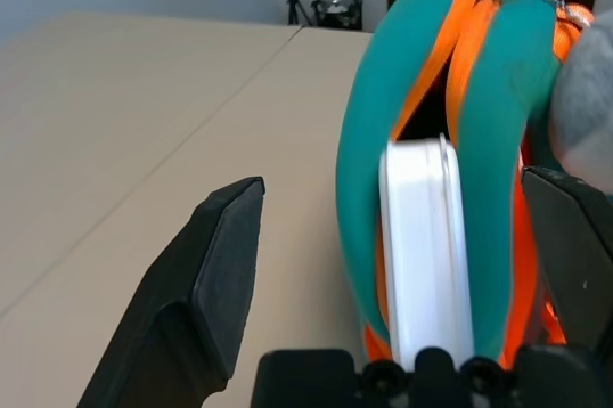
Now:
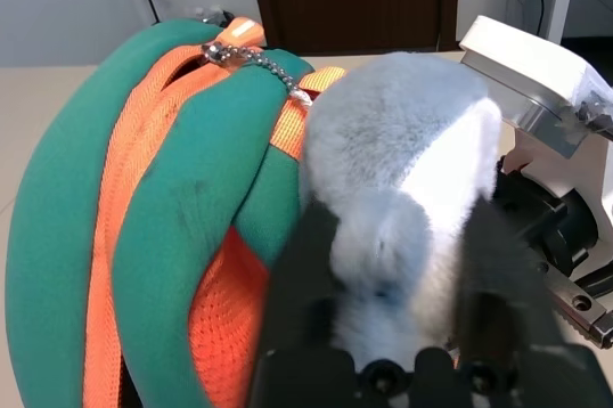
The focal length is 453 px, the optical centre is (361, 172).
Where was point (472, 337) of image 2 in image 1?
on the gripper
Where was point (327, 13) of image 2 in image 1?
hidden
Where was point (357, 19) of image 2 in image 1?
hidden
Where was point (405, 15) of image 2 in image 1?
hidden
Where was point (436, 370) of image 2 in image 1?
on the gripper
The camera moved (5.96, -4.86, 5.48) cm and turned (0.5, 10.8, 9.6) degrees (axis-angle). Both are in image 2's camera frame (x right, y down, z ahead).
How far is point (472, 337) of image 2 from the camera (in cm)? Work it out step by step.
In image 1: it moves with the camera, so can't triangulate
Estimated depth ≈ 8.0 cm
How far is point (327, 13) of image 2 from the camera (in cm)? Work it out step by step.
In image 1: hidden, so can't triangulate
Estimated depth ≈ 226.9 cm
